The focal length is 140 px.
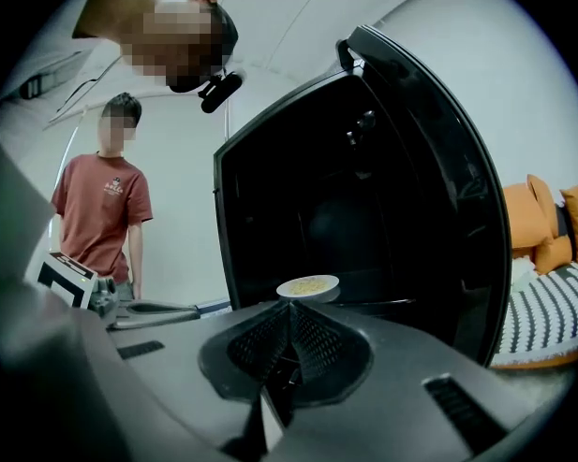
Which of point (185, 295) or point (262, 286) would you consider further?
point (185, 295)

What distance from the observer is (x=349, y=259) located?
44.1 centimetres

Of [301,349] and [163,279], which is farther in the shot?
[163,279]

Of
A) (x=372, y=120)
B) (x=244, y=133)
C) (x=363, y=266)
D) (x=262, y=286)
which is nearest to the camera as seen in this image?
(x=372, y=120)

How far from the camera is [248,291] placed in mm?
279

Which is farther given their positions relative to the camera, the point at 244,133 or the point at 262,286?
the point at 262,286

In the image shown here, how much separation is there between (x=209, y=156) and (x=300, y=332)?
1344 millimetres

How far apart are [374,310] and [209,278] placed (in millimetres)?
979

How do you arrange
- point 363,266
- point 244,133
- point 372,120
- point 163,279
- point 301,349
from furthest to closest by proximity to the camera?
1. point 163,279
2. point 363,266
3. point 244,133
4. point 372,120
5. point 301,349

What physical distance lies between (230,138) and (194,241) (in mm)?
836

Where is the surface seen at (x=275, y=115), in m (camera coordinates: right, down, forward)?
(-0.022, -0.198, 0.204)

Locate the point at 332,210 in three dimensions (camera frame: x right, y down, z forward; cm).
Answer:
(14.7, -6.9, 47.1)

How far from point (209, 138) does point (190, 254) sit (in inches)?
39.77

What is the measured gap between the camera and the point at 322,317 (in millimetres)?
75

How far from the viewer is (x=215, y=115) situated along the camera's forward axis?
1.102 meters

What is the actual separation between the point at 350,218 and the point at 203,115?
5.312 feet

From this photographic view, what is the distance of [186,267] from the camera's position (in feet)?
2.643

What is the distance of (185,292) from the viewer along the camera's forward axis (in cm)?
76.7

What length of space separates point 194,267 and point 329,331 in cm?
102.1

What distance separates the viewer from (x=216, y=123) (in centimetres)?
109.7

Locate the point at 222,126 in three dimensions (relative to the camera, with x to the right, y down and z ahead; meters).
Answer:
(-0.641, -1.014, 1.123)

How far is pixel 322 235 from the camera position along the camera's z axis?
0.491 meters

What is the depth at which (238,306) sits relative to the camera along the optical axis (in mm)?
255
